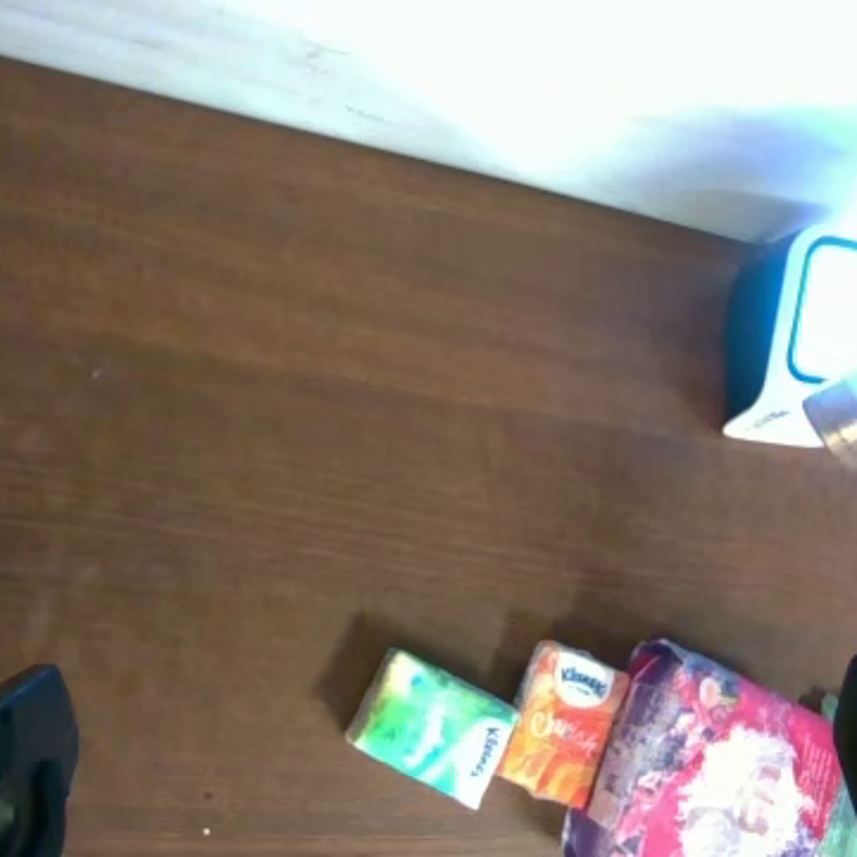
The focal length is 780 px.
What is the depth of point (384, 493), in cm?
44.0
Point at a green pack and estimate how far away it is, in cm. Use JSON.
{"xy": [429, 724], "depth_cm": 39.2}
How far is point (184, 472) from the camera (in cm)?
41.4
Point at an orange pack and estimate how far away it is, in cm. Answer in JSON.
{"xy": [572, 689], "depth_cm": 42.2}
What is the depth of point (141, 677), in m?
0.389
